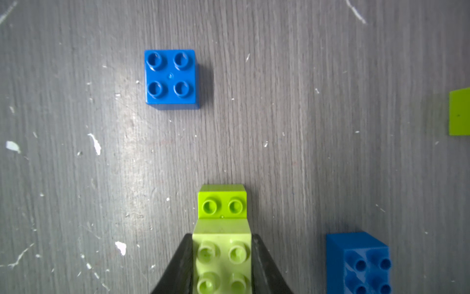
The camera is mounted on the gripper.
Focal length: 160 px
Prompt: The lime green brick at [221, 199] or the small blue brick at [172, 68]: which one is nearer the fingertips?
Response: lime green brick

